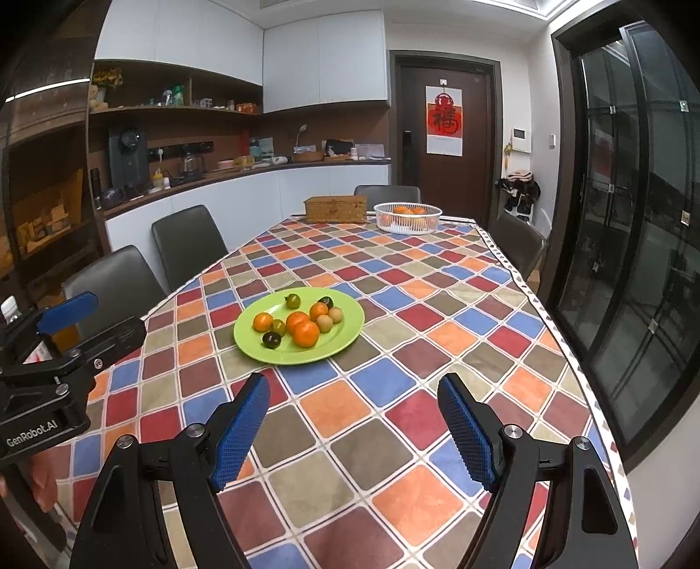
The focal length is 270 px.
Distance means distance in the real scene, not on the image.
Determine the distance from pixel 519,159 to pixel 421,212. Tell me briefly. Looks like 164.4 cm.
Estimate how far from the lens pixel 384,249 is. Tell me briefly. It's about 78.5 cm away.
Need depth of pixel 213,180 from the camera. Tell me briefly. Around 126.0 cm.
